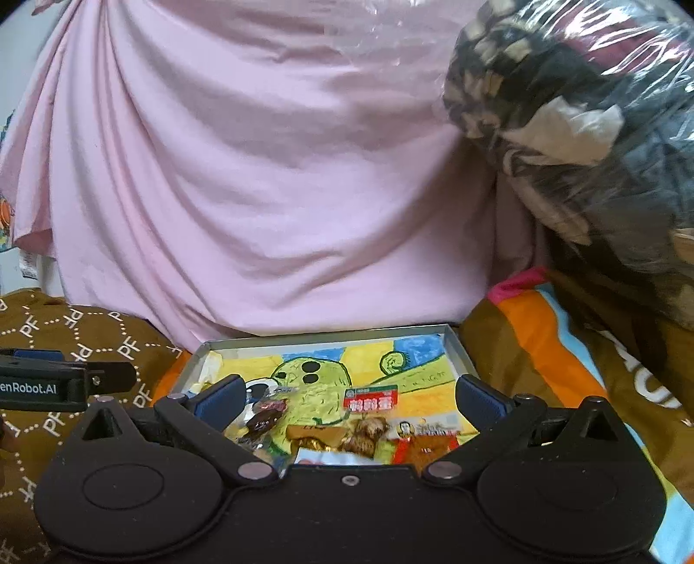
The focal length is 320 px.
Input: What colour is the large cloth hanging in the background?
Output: Pale pink
Input: Estimate depth: pixel (185, 62).
Output: 10.0 inches.
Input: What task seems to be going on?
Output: The gripper seems to be about to pick up one of the small packaged items from the tray.
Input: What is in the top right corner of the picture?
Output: A clear plastic bag stuffed with fabric
Input: Pixel (336, 263) — depth?
Output: 17.0 inches.
Input: Camera-to-red-labelled packet at (371, 400) range?
Output: 13.1 inches.
